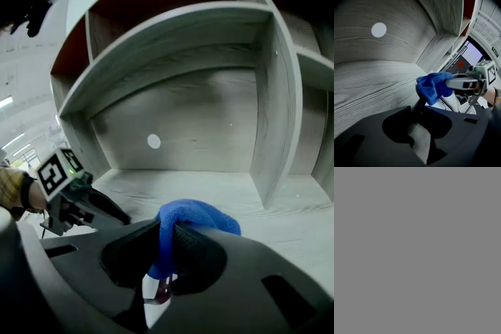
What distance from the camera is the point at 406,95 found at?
13.0 cm

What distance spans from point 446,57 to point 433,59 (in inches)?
11.18

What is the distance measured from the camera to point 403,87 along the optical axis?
143 mm

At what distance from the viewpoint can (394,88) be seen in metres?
0.12

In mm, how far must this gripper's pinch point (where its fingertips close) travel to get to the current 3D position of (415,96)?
40

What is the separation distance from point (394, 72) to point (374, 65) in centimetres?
7.6

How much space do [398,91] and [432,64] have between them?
0.942 feet

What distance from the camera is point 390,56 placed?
0.637 ft

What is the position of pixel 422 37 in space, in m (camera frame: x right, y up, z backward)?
(0.031, 0.258, -0.219)

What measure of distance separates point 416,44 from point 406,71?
0.552 feet

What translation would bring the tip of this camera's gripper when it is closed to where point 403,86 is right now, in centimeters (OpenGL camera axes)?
(-4.8, 4.4, -3.6)

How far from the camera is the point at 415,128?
84 mm

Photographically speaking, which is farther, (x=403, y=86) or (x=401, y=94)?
(x=403, y=86)

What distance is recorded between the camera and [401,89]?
0.13 m

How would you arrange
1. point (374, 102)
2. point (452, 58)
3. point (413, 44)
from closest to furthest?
1. point (374, 102)
2. point (413, 44)
3. point (452, 58)

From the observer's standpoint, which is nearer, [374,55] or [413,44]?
[374,55]

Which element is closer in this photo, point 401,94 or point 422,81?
point 401,94

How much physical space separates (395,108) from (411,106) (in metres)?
0.04

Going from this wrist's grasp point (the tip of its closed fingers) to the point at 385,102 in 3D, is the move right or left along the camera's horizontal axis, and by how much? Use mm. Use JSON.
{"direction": "left", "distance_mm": 72}

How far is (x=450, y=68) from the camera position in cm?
262.0

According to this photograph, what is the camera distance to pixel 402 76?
0.586ft

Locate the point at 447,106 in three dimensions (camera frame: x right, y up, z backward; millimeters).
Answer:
(135, -105, -191)

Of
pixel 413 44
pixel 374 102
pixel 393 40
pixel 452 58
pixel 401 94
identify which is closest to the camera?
pixel 374 102

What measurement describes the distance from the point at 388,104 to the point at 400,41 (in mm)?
238

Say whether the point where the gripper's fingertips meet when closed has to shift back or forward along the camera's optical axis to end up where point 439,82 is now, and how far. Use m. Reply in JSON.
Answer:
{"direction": "forward", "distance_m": 0.042}

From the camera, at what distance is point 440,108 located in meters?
0.16

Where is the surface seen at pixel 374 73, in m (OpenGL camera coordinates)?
(-0.125, 0.029, -0.113)
